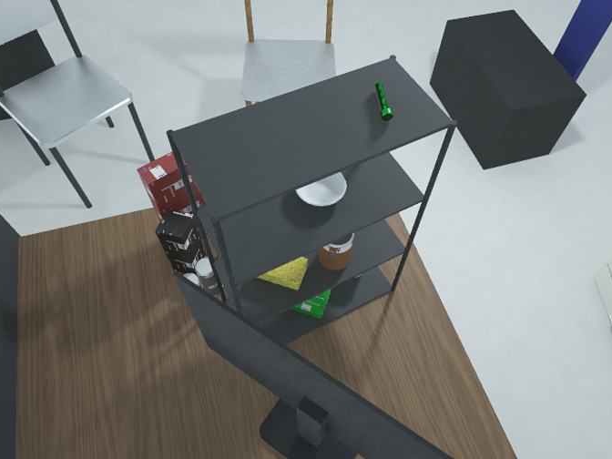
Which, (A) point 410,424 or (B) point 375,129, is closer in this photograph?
(B) point 375,129

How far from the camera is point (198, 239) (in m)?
1.298

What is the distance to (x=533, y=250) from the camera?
7.565 ft

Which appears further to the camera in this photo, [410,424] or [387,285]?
[387,285]

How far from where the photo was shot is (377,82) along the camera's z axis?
0.820 metres

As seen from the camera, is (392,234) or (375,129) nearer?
(375,129)

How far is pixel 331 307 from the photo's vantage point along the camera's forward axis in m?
1.294

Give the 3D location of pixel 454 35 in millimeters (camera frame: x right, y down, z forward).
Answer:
(791, -1032, 2531)

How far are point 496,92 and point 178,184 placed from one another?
1742mm

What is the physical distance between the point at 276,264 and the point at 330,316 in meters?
0.445

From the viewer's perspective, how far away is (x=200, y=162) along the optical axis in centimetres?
73.9

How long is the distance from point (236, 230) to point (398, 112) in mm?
369

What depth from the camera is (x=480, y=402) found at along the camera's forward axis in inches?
46.01

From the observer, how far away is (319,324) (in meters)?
1.268

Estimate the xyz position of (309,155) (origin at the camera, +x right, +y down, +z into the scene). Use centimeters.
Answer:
(0.5, -11.5, 74.9)

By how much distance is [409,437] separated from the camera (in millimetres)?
702

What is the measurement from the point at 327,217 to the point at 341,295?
1.400ft
